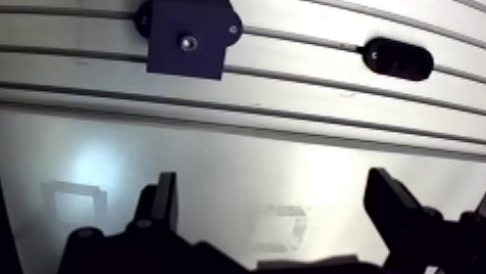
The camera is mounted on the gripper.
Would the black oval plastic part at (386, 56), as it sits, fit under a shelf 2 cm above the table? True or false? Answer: False
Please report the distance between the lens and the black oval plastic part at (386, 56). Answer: About 42.2 cm
